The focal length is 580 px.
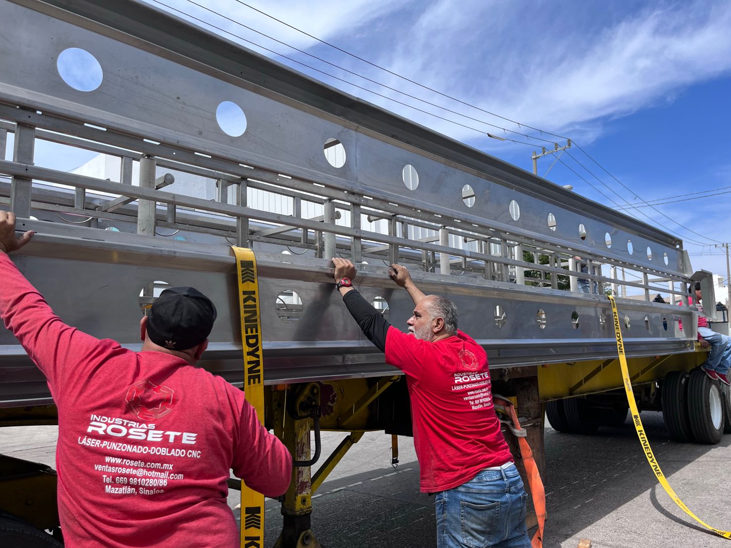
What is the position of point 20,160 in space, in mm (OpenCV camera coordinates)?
(-1063, -348, 1784)

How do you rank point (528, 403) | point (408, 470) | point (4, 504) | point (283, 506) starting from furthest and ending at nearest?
1. point (408, 470)
2. point (528, 403)
3. point (283, 506)
4. point (4, 504)

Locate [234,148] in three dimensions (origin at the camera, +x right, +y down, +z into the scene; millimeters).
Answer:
(-539, -519, 2389)

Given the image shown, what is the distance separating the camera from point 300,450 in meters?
3.00

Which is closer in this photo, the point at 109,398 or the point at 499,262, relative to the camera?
the point at 109,398

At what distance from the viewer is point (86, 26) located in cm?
200

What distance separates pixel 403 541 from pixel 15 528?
3.21m

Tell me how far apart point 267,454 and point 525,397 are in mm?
3091

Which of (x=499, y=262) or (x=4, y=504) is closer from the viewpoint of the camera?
(x=4, y=504)

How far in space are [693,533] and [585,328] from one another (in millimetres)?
1778

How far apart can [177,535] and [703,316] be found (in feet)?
25.6

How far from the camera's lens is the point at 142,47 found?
215 cm

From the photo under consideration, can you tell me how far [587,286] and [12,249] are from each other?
5614 millimetres

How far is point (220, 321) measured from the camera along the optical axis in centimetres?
222

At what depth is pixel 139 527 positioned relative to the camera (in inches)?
57.2

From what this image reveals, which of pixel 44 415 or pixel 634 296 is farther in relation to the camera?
pixel 634 296

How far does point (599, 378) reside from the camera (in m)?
5.90

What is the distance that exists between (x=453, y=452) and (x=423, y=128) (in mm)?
1786

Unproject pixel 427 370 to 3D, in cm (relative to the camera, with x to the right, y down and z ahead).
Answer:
(28, 44, 264)

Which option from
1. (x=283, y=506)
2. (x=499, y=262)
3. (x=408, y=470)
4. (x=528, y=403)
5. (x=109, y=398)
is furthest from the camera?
(x=408, y=470)

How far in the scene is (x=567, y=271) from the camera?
4109 mm

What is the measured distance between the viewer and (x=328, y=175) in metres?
2.75

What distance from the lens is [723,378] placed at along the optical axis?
780 cm
